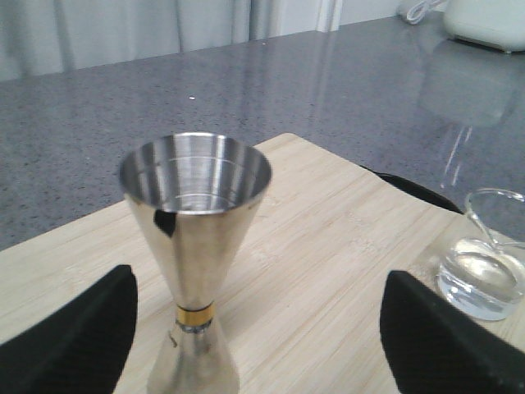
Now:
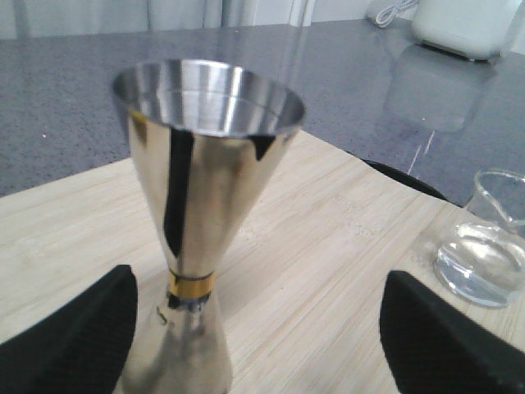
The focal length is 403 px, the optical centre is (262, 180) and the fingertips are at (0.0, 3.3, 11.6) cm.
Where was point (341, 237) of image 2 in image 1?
[348, 254]
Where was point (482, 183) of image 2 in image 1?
[476, 204]
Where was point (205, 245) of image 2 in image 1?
[201, 286]
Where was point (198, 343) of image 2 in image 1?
[204, 361]
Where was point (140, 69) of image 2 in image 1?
[139, 151]
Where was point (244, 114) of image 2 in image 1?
[228, 172]
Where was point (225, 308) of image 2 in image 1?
[235, 326]
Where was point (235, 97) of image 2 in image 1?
[220, 158]
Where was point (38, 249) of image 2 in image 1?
[80, 276]
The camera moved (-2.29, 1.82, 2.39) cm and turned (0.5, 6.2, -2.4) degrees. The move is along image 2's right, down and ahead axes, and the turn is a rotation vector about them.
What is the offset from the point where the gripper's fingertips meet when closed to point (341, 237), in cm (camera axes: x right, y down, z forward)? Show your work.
In image 1: (348, 254)
Lens distortion: small
Without the rotation = (348, 254) rotated by (-0.5, -6.2, 2.4) degrees = (300, 259)
Parallax in x = 300 - 341 = -41 px
Pixels from centre = 300 - 262 = 38 px
Depth = (focal length · move right - pixels from centre · move ahead) / parallax = (403 · (-2.29) - 38 · 2.39) / (-41) = (-922.87 - 90.82) / (-41) = -1013.69 / (-41) = 24.7 cm
Right of the camera = (x - centre x) · depth / focal length = (341 - 262) · 24.7 / 403 = 4.8 cm
Down from the camera = (y - centre y) · depth / focal length = (237 - 180) · 24.7 / 403 = 3.5 cm
Offset = (right, down, depth) - fingertips = (4.8, 3.5, 24.7) - (0.0, 3.3, 11.6) = (4.8, 0.2, 13.1) cm
Between the fingers? no
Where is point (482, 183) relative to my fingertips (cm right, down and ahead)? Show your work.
In image 1: (476, 204)
Lens distortion: small
Without the rotation = (476, 204) rotated by (-0.5, -6.2, 2.4) degrees = (422, 214)
Parallax in x = 422 - 482 = -60 px
Pixels from centre = 422 - 262 = 160 px
Depth = (focal length · move right - pixels from centre · move ahead) / parallax = (403 · (-2.29) - 160 · 2.39) / (-60) = (-922.87 - 382.4) / (-60) = -1305.27 / (-60) = 21.8 cm
Right of the camera ≈ 11.8 cm
Down from the camera ≈ 0.2 cm
Offset = (right, down, depth) - fingertips = (11.8, 0.2, 21.8) - (0.0, 3.3, 11.6) = (11.8, -3.1, 10.2) cm
Between the fingers? no
